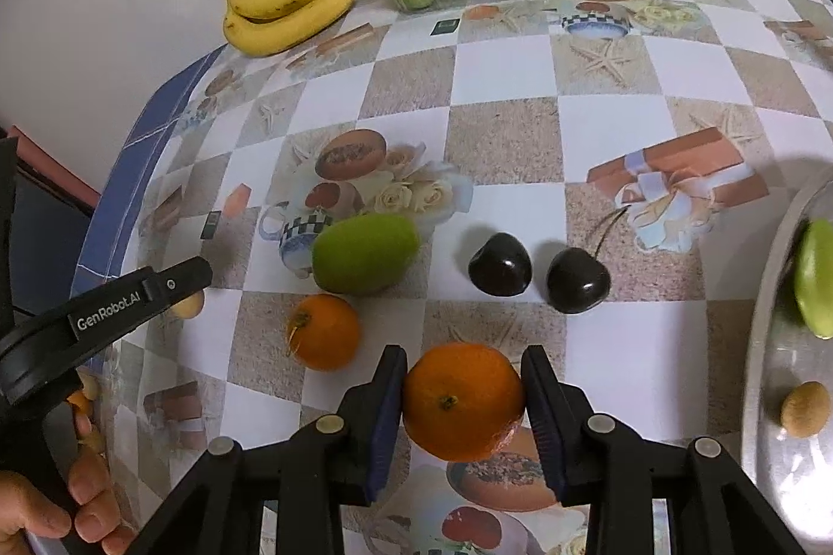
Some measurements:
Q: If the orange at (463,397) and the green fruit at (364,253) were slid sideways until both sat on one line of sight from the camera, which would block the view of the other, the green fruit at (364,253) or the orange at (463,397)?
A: The orange
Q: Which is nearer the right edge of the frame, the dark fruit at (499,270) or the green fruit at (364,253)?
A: The dark fruit
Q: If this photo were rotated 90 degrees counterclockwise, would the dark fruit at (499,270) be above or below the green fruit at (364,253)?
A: Above
